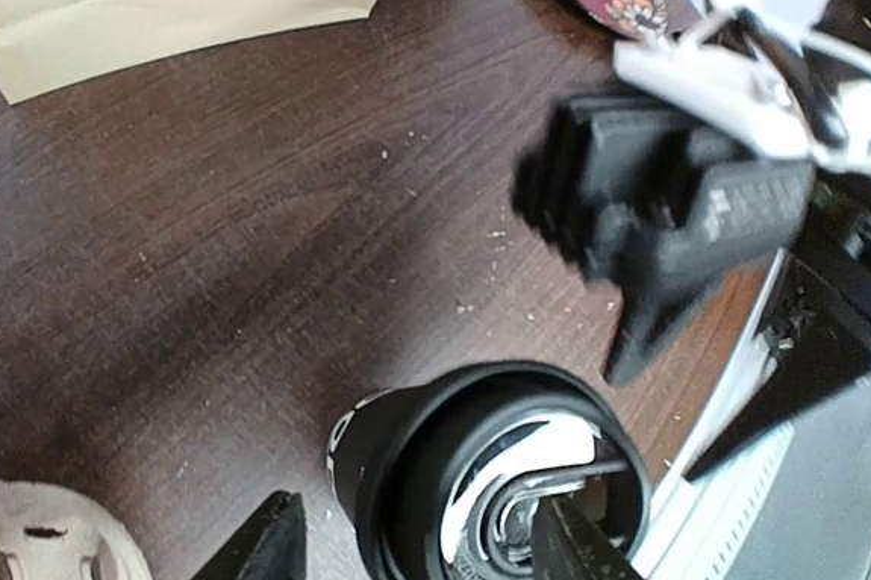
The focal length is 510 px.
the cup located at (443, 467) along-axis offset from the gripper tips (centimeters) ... 2.2
